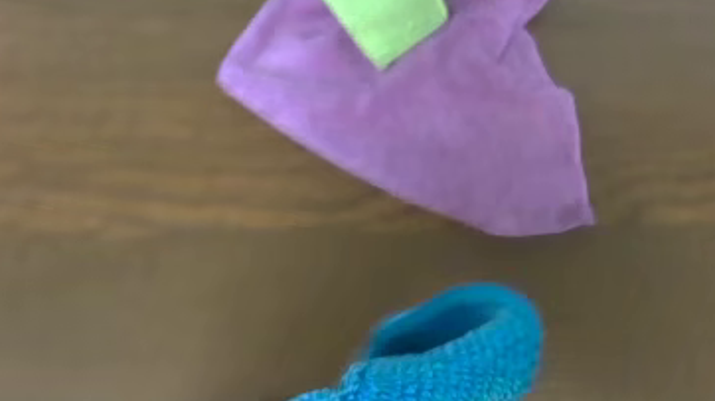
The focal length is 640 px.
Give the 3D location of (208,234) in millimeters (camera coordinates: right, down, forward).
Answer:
(-105, 24, 455)

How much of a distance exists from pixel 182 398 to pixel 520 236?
0.267 meters

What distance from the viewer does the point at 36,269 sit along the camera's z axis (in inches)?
16.93

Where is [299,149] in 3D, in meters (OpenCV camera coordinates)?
(-0.044, -0.039, 0.493)

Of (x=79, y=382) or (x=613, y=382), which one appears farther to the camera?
(x=613, y=382)

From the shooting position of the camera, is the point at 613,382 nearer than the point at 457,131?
Yes

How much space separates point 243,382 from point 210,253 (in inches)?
3.67

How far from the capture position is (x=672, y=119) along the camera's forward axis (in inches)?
21.59

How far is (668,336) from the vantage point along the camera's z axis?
18.25 inches

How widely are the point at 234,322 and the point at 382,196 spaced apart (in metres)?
0.144

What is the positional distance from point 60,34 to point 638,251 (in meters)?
0.482

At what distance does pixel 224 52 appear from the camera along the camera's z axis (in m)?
0.521

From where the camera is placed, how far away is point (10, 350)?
40.6 centimetres

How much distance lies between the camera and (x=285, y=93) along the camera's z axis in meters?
0.496

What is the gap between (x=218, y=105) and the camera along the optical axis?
0.500 meters

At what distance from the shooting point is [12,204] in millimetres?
447
